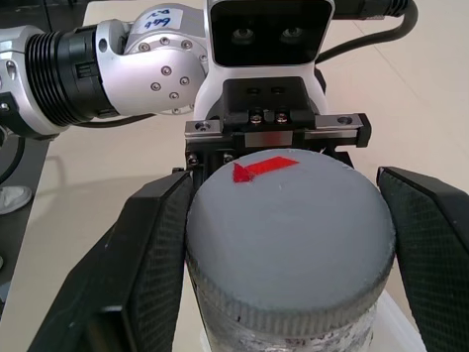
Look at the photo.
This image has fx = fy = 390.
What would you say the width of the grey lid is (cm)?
4.6
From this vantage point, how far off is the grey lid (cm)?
8.4
